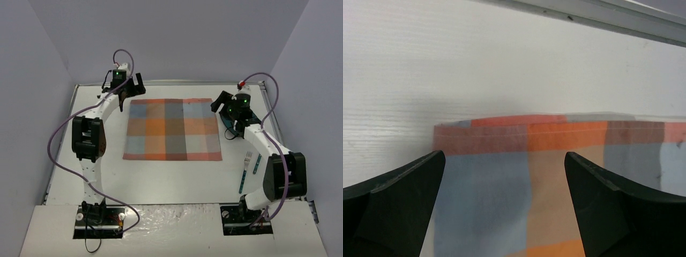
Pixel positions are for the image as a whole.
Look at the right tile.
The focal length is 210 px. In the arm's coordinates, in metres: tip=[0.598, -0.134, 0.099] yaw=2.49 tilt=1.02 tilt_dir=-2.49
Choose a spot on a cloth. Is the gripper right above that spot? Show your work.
Cloth: pixel (519, 182)
Spot straight below the gripper: (483, 153)
Error right in the picture: about 0.039 m
Error up in the picture: about -0.030 m
Picture right, in the arm's axes = (cos(yaw), sin(yaw)) = (cos(2.49), sin(2.49)) = (-0.795, 0.606)
Picture up, in the arm's axes = (-sin(yaw), cos(yaw)) = (-0.606, -0.795)
Move = error right * picture right + error up * picture up = 0.039 * (-0.795, 0.606) + (-0.030) * (-0.606, -0.795) = (-0.013, 0.047) m
Goal = tip + move = (0.598, -0.134) + (-0.013, 0.047) = (0.585, -0.087) m
Distance to move = sqrt((-0.013)^2 + 0.047^2) = 0.049 m
Lined up (within 0.02 m)? 0.049 >= 0.02, so no
